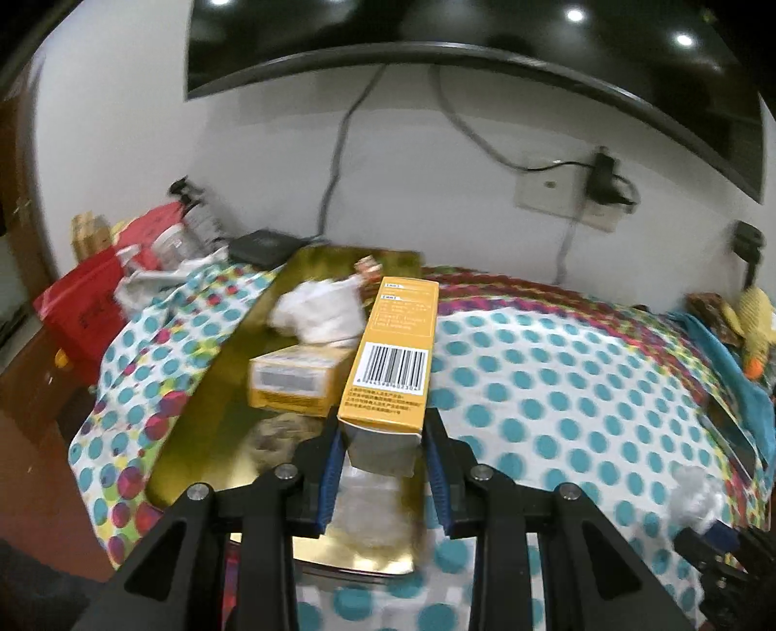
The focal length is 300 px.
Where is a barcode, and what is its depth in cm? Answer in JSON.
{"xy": [397, 369], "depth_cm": 11.2}
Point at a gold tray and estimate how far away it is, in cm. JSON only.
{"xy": [203, 450], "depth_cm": 17.7}
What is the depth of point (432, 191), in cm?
40.3
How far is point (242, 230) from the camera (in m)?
0.516
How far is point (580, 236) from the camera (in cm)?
37.1
